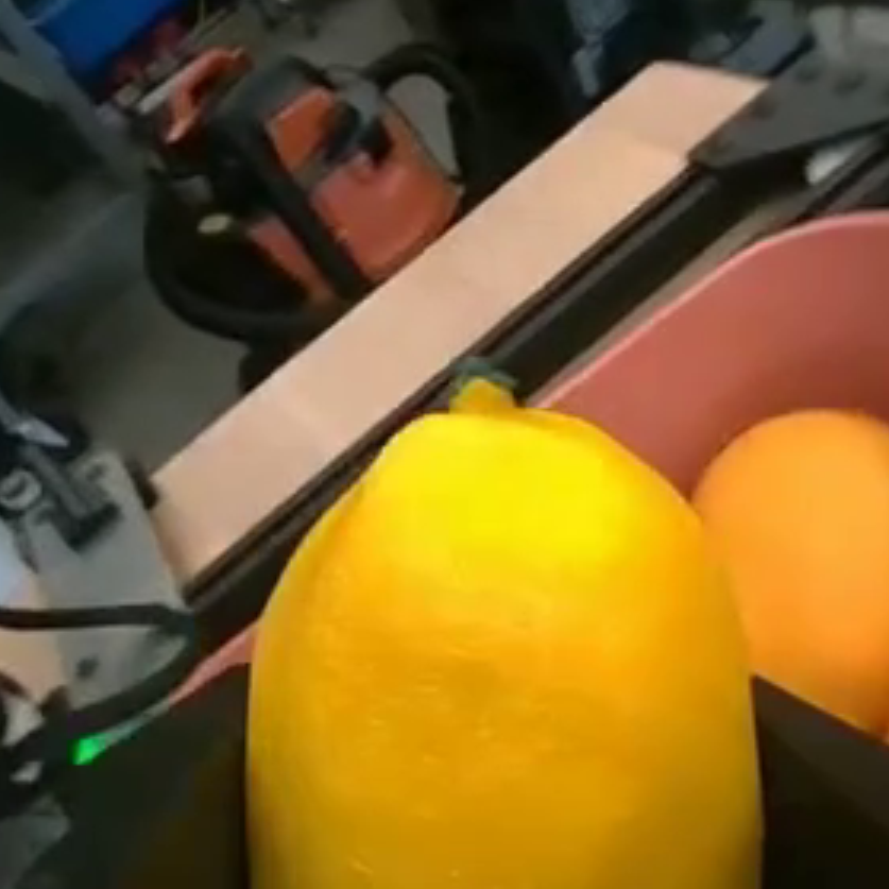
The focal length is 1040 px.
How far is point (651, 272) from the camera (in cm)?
36.9
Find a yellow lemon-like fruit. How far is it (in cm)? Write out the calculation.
Position in the image: (508, 766)
Opposite edges: (250, 742), (753, 742)
Span in the image = 753 − 250 = 503 px
Physical span ≈ 4.1 cm
Distance from the camera = focal length × physical span ÷ span in the image = 1040 × 4.1 ÷ 503 = 8.5 cm
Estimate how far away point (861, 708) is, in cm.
19.5
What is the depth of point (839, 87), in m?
0.349
